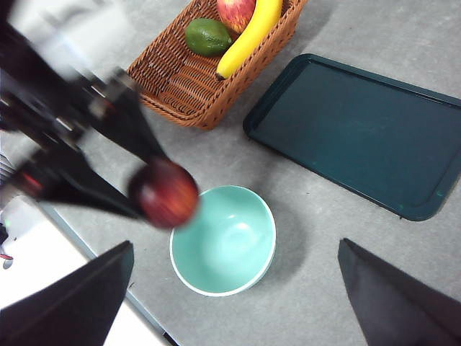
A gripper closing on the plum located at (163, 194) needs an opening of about 53 mm.
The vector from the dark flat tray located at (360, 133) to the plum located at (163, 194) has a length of 281 mm.
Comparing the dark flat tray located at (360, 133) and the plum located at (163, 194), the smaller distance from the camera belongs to the plum.
